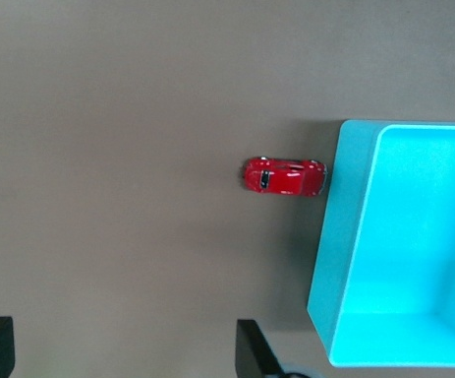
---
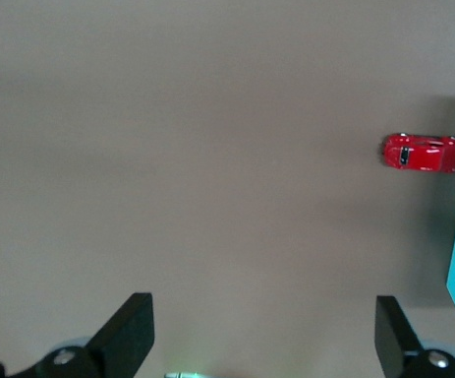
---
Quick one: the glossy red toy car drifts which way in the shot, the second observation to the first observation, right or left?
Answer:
left
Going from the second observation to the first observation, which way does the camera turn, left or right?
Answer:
right
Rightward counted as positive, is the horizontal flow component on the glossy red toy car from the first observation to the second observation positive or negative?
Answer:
positive
